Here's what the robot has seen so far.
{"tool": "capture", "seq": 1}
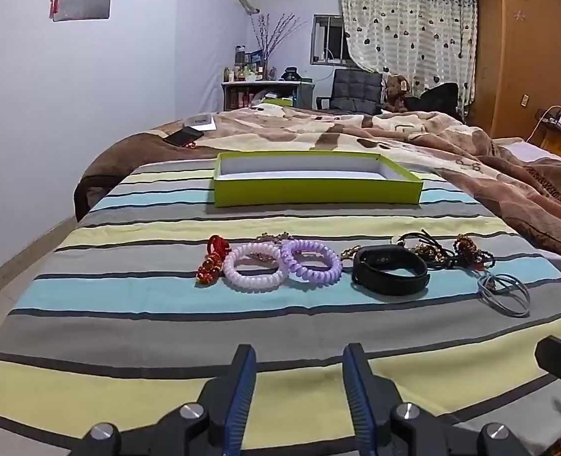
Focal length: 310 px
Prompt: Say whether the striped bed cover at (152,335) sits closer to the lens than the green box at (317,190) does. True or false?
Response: True.

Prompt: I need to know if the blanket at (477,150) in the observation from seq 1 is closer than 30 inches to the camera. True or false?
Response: False.

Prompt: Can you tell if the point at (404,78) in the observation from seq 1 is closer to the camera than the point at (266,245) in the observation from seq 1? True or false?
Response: False.

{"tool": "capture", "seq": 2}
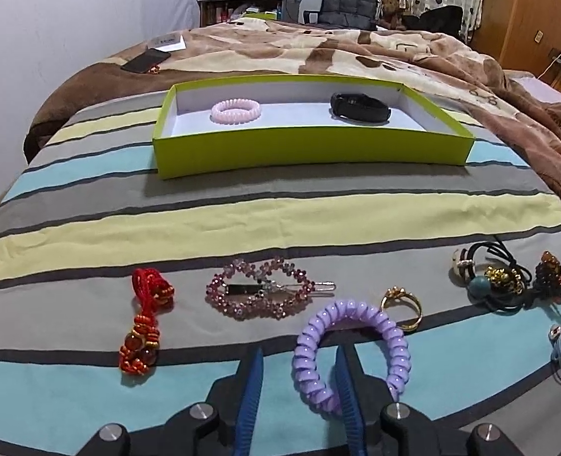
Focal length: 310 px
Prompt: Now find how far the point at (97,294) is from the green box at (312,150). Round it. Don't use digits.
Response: Seven inches.

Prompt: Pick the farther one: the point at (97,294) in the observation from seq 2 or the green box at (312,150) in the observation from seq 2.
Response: The green box at (312,150) in the observation from seq 2.

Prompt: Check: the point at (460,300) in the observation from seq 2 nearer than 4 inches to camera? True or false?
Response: False.

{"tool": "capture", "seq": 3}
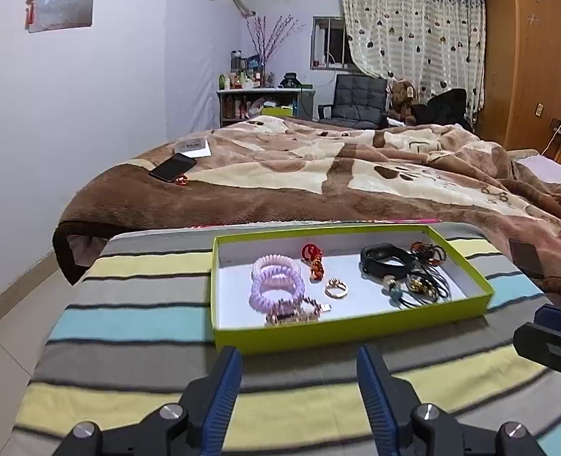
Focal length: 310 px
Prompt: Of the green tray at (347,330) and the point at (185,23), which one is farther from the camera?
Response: The point at (185,23).

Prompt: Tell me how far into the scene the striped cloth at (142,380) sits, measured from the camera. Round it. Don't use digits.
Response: Eight inches.

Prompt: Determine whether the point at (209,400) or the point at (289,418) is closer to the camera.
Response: The point at (209,400).

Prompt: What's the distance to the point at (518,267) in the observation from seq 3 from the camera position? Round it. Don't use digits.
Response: Nineteen inches.

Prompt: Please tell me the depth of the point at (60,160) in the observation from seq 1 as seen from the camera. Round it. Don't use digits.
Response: Fifty inches.

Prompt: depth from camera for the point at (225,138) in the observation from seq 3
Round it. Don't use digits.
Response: Forty-five inches.

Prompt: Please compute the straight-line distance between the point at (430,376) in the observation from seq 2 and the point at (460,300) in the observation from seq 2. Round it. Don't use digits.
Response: Two inches.

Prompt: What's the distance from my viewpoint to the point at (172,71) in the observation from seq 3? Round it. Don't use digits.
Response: Seventy-four inches.

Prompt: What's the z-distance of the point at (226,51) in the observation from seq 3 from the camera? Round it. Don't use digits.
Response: Ninety-five inches.

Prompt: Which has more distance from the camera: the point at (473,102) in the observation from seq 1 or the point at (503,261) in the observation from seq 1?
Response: The point at (473,102) in the observation from seq 1.

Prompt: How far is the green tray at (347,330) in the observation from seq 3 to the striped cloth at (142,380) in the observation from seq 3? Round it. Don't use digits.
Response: Seven inches.

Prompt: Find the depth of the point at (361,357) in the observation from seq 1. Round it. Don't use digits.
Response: Four inches.

